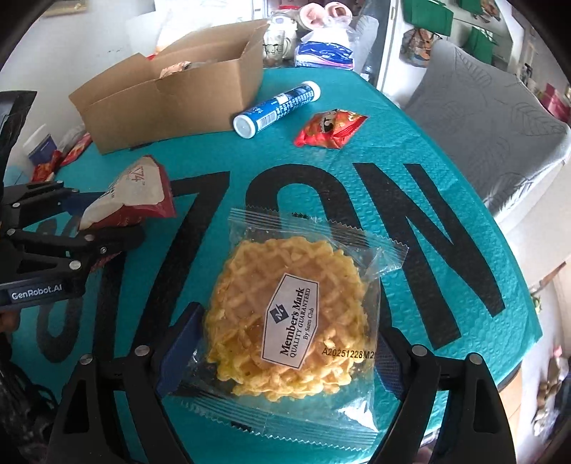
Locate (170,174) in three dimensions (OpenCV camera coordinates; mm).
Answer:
(-108, -68, 188)

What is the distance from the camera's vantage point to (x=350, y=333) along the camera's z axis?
0.090 meters

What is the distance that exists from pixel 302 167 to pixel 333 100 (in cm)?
18.2

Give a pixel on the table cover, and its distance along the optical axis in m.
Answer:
(410, 118), 0.252 m

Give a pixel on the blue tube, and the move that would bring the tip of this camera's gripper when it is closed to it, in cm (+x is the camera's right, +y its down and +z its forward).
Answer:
(276, 108), offset (-0.6, -18.6, 8.1)

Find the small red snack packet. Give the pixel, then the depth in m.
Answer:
(329, 129), 0.173 m

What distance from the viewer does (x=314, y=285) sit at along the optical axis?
101 mm

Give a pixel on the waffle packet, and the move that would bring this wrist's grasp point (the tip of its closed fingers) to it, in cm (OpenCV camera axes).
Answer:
(296, 317), offset (0.5, -0.5, -4.0)

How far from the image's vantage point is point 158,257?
0.139 meters

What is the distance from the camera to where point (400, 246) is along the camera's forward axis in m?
0.140

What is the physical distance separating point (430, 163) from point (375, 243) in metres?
0.150

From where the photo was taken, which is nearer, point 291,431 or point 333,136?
point 291,431

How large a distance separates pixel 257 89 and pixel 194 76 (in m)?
0.155

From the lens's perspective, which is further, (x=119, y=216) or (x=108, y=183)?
(x=108, y=183)

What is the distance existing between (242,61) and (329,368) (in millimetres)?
257

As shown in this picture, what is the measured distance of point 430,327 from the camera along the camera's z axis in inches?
4.20

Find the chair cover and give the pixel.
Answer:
(492, 118)

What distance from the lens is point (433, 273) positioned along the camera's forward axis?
0.128 m

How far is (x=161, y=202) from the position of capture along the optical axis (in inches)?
4.57

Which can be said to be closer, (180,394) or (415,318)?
(180,394)

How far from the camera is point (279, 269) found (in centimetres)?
10.6

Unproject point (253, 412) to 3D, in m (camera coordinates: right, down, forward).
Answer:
(-0.014, 0.086, 0.088)
